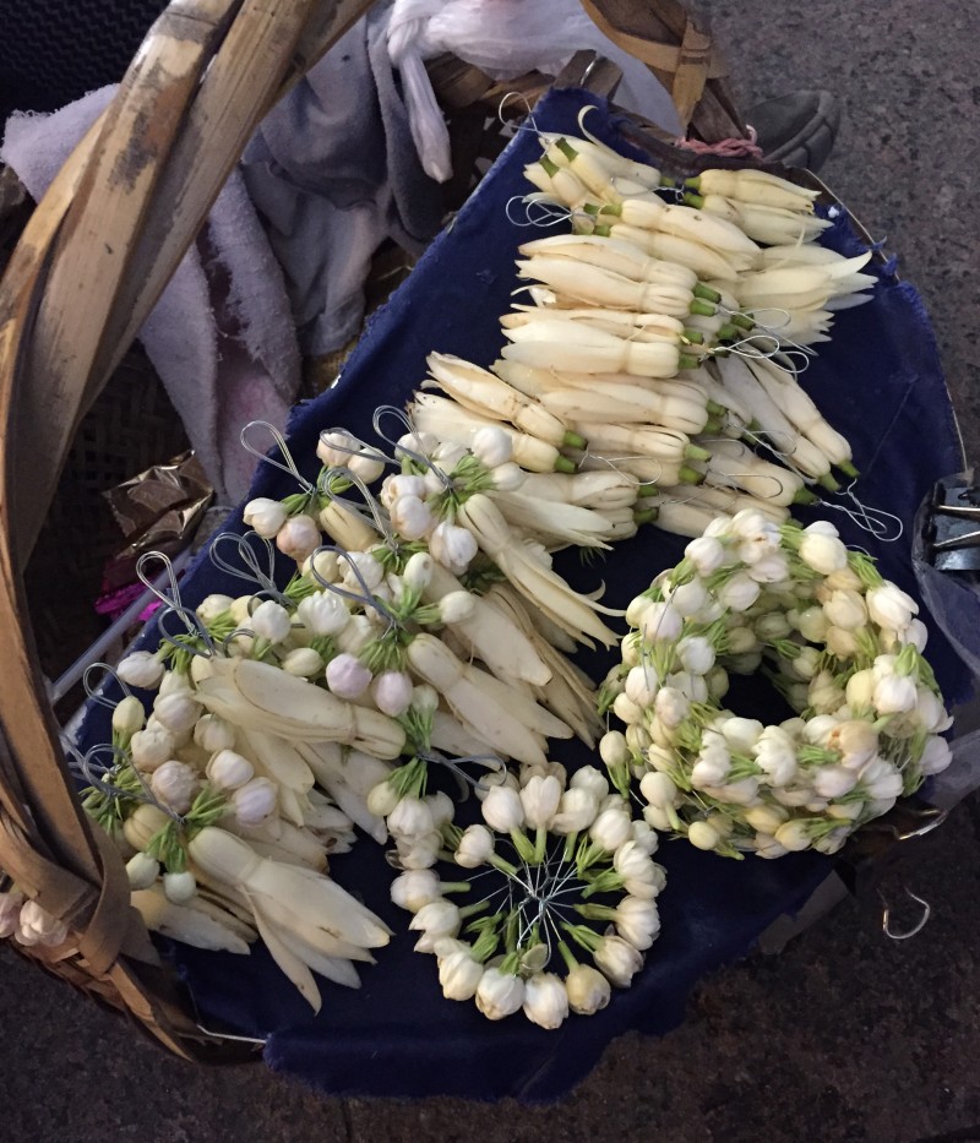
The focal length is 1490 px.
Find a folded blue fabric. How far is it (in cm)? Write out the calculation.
Position in the image: (698, 885)
Edges: (419, 1090), (838, 223)
Apparent span = √((838 - 419)² + (1090 - 223)²) = 963 px
True span ≈ 32.1 cm
Depth = focal length × true span / apparent span = 1490 × 32.1 / 963 = 49.7 cm
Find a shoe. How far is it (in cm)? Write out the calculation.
Position in the image: (796, 128)
Edges: (756, 132), (839, 123)
Apparent span = √((839 - 756)² + (132 - 123)²) = 83 px
True span ≈ 3.9 cm
Depth = focal length × true span / apparent span = 1490 × 3.9 / 83 = 70.0 cm
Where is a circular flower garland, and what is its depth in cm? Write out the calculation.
Position in the image: (804, 659)
Edges: (716, 850), (833, 527)
Apparent span = √((833 - 716)² + (850 - 527)²) = 344 px
True span ≈ 10.5 cm
Depth = focal length × true span / apparent span = 1490 × 10.5 / 344 = 45.5 cm
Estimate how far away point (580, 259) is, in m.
0.540
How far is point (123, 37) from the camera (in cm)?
68.8
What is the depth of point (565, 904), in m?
0.481
